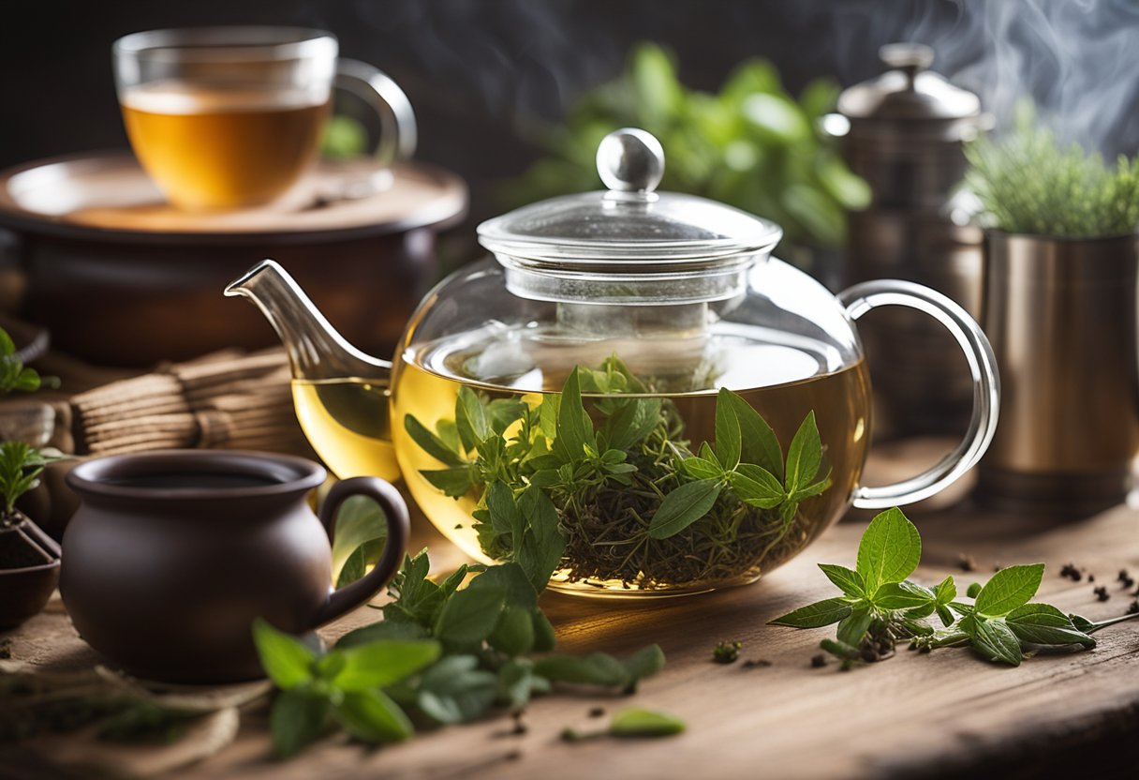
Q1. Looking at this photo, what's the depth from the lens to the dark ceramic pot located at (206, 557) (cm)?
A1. 53.8

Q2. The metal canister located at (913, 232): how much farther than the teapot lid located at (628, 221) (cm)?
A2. 16.5

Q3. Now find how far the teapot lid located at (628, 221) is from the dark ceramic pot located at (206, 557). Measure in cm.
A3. 15.3

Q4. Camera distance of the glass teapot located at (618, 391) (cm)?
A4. 58.5

